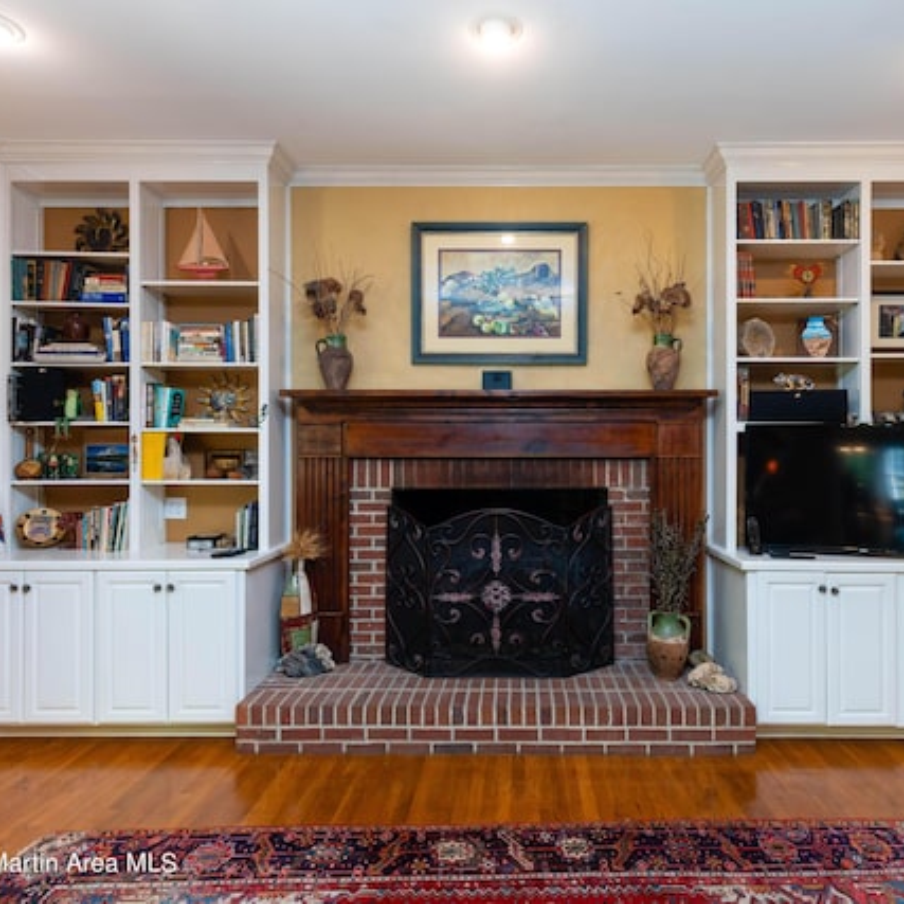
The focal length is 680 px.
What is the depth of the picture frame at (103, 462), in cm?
338.3
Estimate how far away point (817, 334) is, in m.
3.33
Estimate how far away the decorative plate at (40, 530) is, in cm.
325.8
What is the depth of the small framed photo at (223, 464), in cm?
345.5
